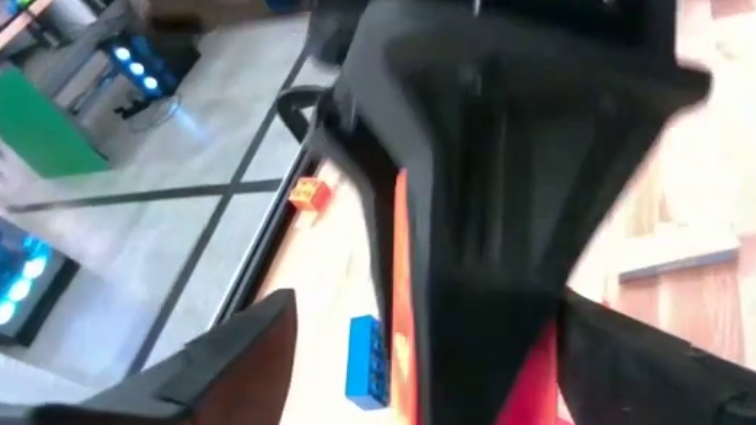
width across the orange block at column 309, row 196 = 1.6 inches
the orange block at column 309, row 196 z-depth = 20.4 inches
